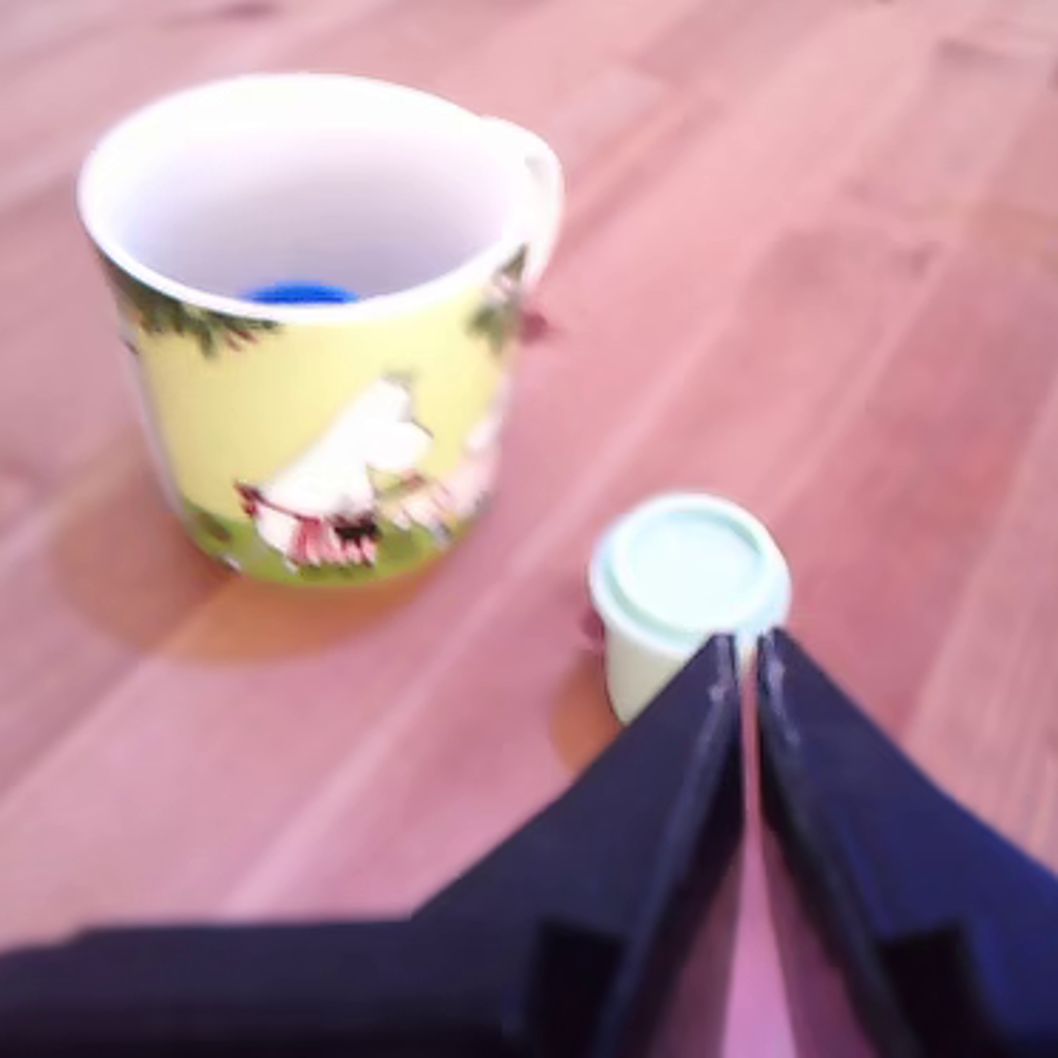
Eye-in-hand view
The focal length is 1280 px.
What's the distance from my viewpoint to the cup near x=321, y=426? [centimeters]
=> Roughly 23.4 cm.
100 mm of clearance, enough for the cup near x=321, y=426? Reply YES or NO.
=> YES.
